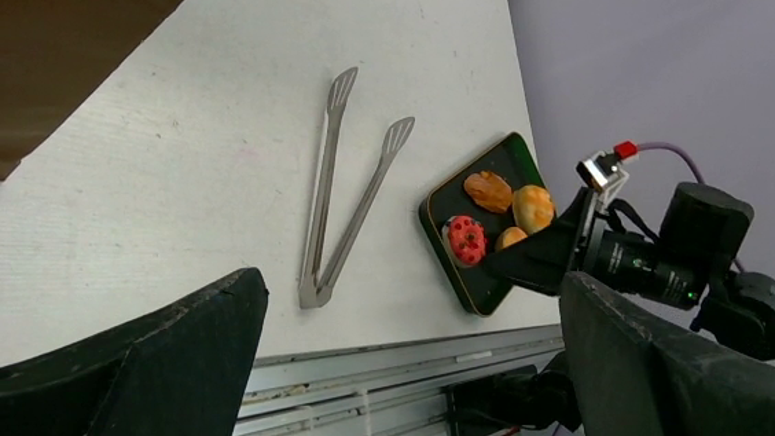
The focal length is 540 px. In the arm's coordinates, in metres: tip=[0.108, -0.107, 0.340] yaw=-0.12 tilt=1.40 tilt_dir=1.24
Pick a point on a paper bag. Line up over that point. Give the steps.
Paper bag: pixel (61, 11)
Where the gripper would land: (30, 376)
Offset right in the image ~ -0.081 m, after correcting for the viewing angle (in raw pixels, the point is right of the landing spot)
Offset up in the image ~ 0.103 m
Image right, in the arm's axes = (cos(yaw), sin(yaw)) = (cos(-0.12), sin(-0.12)) = (0.993, -0.120)
Image up, in the arm's axes = (-sin(yaw), cos(yaw)) = (0.120, 0.993)
Move = offset right * image right + offset up * image up = -0.081 * (0.993, -0.120) + 0.103 * (0.120, 0.993) = (-0.068, 0.112) m
New position = tip + move = (0.108, -0.107) + (-0.068, 0.112) = (0.040, 0.005) m
Length of the move = sqrt((-0.068)**2 + 0.112**2) = 0.131 m
Lined up before moving (within 0.02 m)? 0.131 >= 0.02, so no
